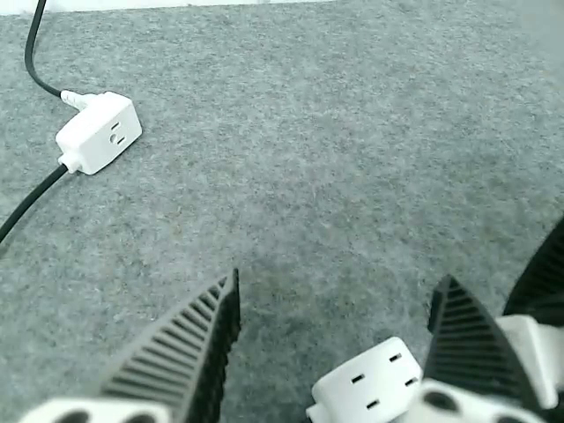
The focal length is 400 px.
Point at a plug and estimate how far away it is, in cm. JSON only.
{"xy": [99, 134], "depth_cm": 24.5}
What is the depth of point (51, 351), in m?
0.192
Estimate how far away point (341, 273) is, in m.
0.240
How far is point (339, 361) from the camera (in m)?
0.208
